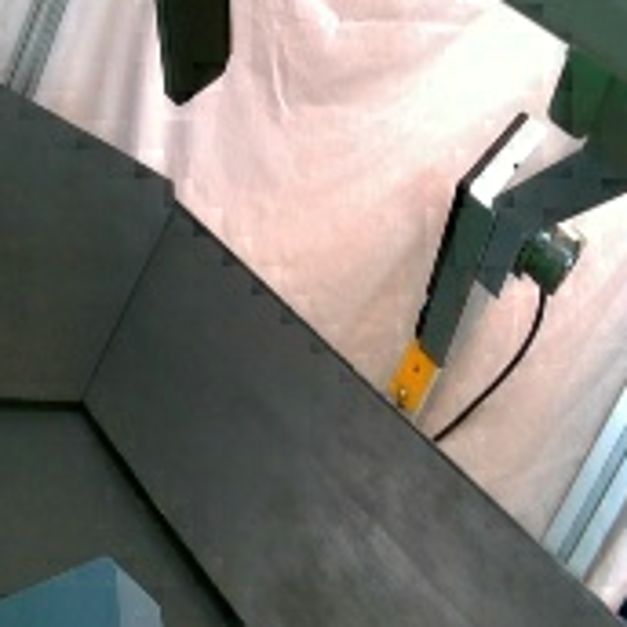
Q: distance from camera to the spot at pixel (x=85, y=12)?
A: From the lens, the spot at pixel (x=85, y=12) is about 883 mm away.
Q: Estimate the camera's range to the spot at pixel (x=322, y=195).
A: The spot at pixel (x=322, y=195) sits 700 mm from the camera.
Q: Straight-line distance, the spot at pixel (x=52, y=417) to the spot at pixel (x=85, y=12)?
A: The segment joining the spot at pixel (x=52, y=417) and the spot at pixel (x=85, y=12) has a length of 608 mm.
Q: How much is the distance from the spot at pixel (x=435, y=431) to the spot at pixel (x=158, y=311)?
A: Measured in 3D, the distance from the spot at pixel (x=435, y=431) to the spot at pixel (x=158, y=311) is 302 mm.
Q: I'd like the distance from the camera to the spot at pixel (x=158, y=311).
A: The depth of the spot at pixel (x=158, y=311) is 568 mm.
